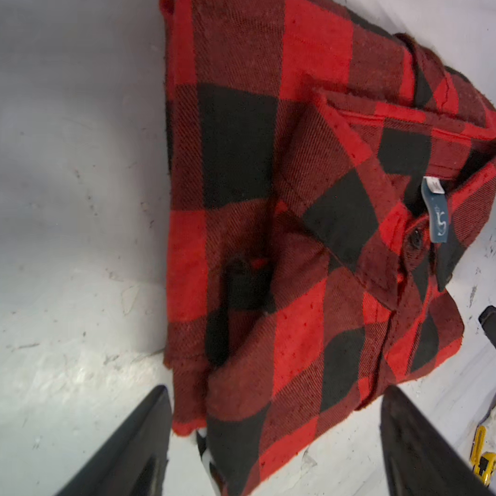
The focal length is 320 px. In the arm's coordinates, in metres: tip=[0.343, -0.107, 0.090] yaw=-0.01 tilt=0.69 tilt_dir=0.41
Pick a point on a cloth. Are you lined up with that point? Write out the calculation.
Cloth: at (316, 110)
Spot straight below the gripper: (226, 354)
Offset right in the picture ≈ 0.047 m
Offset up in the picture ≈ 0.086 m
Picture right, in the arm's axes = (cos(yaw), sin(yaw)) = (cos(-0.01), sin(-0.01)) = (1.000, -0.010)
Picture up, in the arm's axes = (-sin(yaw), cos(yaw)) = (0.010, 1.000)
Move = offset right * picture right + offset up * picture up = 0.047 * (1.000, -0.010) + 0.086 * (0.010, 1.000) = (0.048, 0.086) m
Target = tip + move = (0.343, -0.107) + (0.048, 0.086) = (0.391, -0.021) m
Distance to move = sqrt(0.048^2 + 0.086^2) = 0.098 m
Lined up (within 0.02 m)? 0.098 >= 0.02, so no
